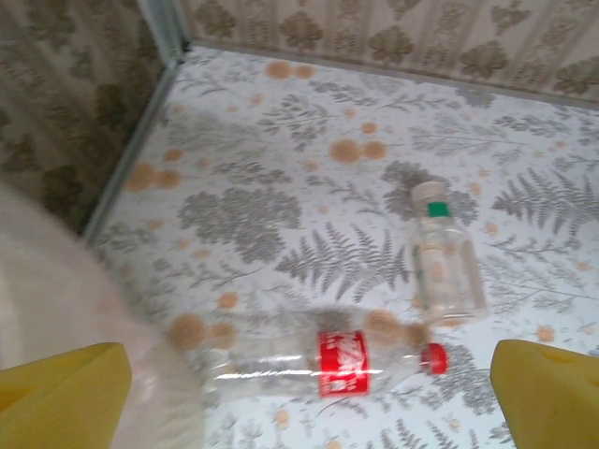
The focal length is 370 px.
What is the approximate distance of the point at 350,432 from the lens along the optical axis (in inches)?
14.28

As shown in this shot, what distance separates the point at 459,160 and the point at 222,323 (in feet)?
1.229

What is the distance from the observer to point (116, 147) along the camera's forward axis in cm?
54.8

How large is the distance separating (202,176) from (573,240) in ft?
1.574

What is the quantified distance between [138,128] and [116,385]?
536mm

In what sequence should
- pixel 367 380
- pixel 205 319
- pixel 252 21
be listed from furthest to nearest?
pixel 252 21, pixel 205 319, pixel 367 380

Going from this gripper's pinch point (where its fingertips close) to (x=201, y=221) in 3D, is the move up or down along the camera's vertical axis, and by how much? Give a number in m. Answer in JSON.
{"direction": "up", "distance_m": 0.039}

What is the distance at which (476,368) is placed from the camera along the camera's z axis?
0.388 metres

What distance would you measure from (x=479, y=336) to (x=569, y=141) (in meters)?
0.323

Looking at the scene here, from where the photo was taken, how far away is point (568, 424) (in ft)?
0.225

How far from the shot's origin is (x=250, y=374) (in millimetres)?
385

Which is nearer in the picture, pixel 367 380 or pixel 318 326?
pixel 367 380

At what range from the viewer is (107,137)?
52.3cm

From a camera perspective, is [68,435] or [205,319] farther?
[205,319]

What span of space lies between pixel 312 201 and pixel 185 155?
0.187m

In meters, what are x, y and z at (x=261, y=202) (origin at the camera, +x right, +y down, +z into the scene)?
(-0.053, -0.029, 0.471)

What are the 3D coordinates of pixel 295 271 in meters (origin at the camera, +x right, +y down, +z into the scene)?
(-0.009, 0.055, 0.433)

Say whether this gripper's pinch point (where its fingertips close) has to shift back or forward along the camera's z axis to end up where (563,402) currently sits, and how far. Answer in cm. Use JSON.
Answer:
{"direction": "back", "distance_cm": 2.4}

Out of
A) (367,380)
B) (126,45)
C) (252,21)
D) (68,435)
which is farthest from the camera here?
(252,21)

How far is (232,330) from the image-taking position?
0.404 metres

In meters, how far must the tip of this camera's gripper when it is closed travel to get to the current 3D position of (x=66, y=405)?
0.053

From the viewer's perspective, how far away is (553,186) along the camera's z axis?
481 mm

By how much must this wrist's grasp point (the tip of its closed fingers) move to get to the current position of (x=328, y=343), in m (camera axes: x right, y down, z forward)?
(0.022, 0.077, 0.249)

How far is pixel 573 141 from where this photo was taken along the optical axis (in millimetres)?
512

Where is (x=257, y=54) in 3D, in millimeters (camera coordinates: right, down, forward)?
(-72, -273, 582)

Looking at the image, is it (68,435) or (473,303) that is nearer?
(68,435)

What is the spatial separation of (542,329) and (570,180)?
0.708ft
